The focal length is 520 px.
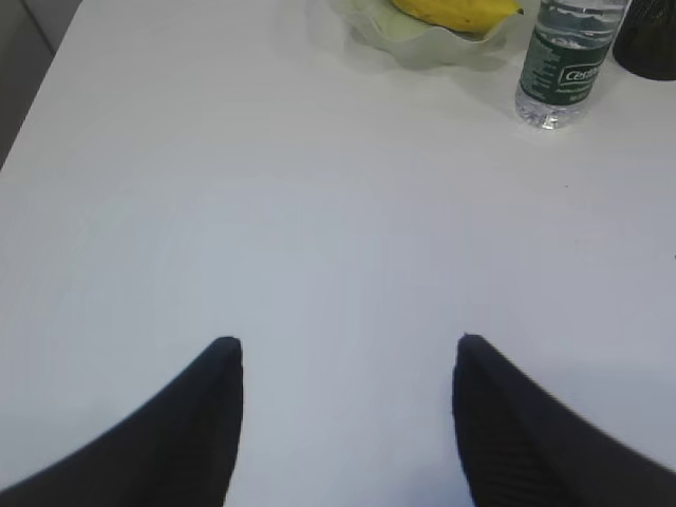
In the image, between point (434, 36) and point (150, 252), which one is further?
point (434, 36)

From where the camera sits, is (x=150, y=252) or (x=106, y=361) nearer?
(x=106, y=361)

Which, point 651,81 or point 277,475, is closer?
point 277,475

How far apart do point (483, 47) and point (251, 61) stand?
0.241 m

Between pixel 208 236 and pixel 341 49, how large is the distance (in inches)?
10.34

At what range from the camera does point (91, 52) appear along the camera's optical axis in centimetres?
57.8

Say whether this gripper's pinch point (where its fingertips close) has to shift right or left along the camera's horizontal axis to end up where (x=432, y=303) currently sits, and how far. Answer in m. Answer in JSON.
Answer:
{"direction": "right", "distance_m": 0.066}

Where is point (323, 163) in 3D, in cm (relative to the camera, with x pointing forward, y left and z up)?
(46.3, 1.3, 6.5)

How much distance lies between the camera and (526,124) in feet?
1.554

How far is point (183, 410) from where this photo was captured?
8.6cm

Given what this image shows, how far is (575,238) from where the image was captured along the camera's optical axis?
15.71 inches

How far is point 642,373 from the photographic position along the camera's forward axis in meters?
0.336

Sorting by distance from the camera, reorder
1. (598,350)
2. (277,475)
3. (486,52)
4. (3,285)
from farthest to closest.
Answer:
(486,52)
(3,285)
(598,350)
(277,475)

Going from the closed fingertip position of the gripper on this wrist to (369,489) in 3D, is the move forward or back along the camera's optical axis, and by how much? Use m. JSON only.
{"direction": "forward", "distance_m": 0.185}

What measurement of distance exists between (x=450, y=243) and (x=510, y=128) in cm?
14.2

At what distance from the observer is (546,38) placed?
16.16 inches

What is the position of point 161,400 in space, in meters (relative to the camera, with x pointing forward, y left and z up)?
(0.090, 0.031, -0.028)

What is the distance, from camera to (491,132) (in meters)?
0.471

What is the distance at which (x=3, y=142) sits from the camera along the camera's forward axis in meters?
0.676

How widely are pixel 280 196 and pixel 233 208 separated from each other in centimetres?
4.0

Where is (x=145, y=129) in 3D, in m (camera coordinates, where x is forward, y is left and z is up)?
(0.502, 0.185, 0.103)

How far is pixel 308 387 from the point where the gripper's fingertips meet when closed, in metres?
0.234

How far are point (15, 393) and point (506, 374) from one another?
0.368m

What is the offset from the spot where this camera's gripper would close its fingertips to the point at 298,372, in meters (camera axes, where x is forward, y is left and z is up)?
(0.230, 0.029, -0.060)

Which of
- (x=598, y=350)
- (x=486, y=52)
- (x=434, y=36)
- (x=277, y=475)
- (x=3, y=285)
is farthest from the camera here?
(x=486, y=52)

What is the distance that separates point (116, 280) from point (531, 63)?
378 mm

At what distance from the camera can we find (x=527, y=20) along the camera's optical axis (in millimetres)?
560
